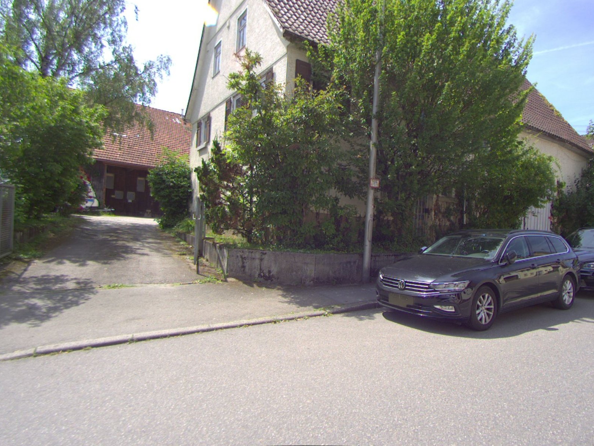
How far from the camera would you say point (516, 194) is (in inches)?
442

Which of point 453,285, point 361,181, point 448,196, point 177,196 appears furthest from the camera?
point 177,196

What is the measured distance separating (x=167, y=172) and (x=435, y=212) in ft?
37.9

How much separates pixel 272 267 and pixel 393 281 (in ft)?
9.85

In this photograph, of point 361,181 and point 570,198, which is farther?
point 570,198

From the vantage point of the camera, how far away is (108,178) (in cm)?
3215

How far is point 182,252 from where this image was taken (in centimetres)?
1056

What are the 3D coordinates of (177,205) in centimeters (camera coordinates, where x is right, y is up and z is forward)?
(-537, 75, 1669)

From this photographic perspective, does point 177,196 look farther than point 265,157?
Yes

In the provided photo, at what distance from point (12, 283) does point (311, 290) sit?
217 inches

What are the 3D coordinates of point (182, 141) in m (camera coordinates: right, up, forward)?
(-11.32, 7.73, 36.81)

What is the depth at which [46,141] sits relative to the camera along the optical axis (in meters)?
10.6

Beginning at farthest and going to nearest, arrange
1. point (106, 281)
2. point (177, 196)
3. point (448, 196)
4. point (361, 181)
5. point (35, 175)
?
point (177, 196) > point (448, 196) > point (35, 175) > point (361, 181) > point (106, 281)

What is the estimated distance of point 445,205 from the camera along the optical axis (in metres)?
12.9

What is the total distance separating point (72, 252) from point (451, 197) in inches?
442

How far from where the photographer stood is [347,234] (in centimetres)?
898

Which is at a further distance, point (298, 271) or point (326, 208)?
point (326, 208)

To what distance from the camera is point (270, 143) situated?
25.7 ft

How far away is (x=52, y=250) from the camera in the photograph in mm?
9585

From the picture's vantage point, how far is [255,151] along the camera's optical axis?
8036 millimetres

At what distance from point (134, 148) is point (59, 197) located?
1982 cm

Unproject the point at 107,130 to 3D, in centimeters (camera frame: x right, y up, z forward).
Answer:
(-876, 412, 1730)

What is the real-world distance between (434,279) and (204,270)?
5476mm
